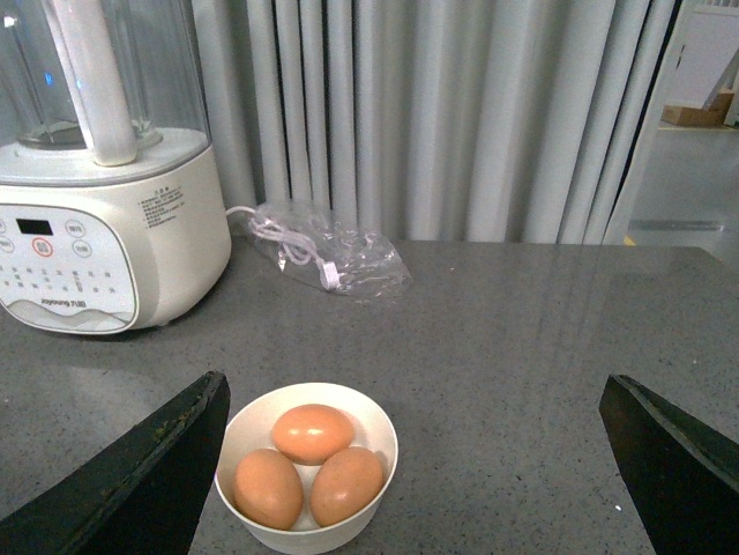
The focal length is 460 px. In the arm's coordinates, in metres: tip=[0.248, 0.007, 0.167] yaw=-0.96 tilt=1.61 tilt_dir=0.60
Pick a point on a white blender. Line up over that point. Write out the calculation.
White blender: at (117, 239)
Going straight down, the gripper lands: below the picture
Offset right in the picture ≈ -0.226 m
Offset up in the picture ≈ 0.286 m
Picture right, in the arm's axes = (cos(yaw), sin(yaw)) = (cos(-0.96), sin(-0.96)) = (0.574, -0.819)
Picture up, in the arm's axes = (-sin(yaw), cos(yaw)) = (0.819, 0.574)
Move = offset right × picture right + offset up × picture up = -0.226 × (0.574, -0.819) + 0.286 × (0.819, 0.574) = (0.105, 0.349) m
Goal = tip + move = (0.248, 0.007) + (0.105, 0.349) = (0.353, 0.356) m
Length of the move = √(0.105² + 0.349²) = 0.364 m
Lined up before moving (within 0.02 m)? 0.364 ≥ 0.02, so no
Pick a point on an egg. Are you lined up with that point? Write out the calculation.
Egg: at (312, 433)
Going straight down, the gripper lands: below the picture
Offset right in the picture ≈ -0.051 m
Offset up in the picture ≈ 0.153 m
Picture right, in the arm's axes = (cos(yaw), sin(yaw)) = (cos(-0.96), sin(-0.96)) = (0.574, -0.819)
Picture up, in the arm's axes = (-sin(yaw), cos(yaw)) = (0.819, 0.574)
Move = offset right × picture right + offset up × picture up = -0.051 × (0.574, -0.819) + 0.153 × (0.819, 0.574) = (0.096, 0.130) m
Goal = tip + move = (0.248, 0.007) + (0.096, 0.130) = (0.344, 0.137) m
Length of the move = √(0.096² + 0.130²) = 0.162 m
Lined up (within 0.02 m)? 0.162 ≥ 0.02, so no
